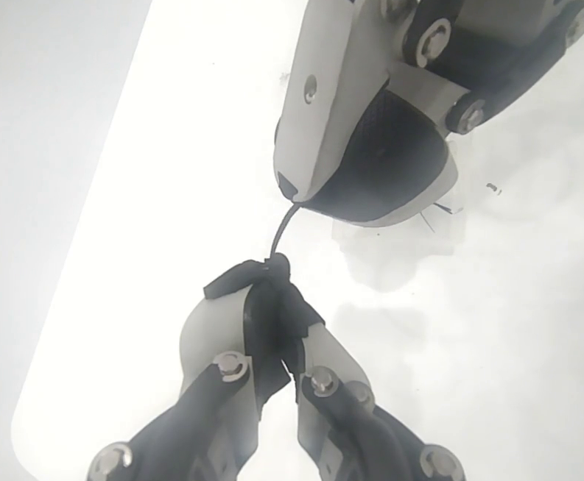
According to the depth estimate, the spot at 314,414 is 8 centimetres from the camera.
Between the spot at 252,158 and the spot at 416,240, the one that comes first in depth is the spot at 416,240.
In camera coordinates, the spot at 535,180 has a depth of 27 centimetres.
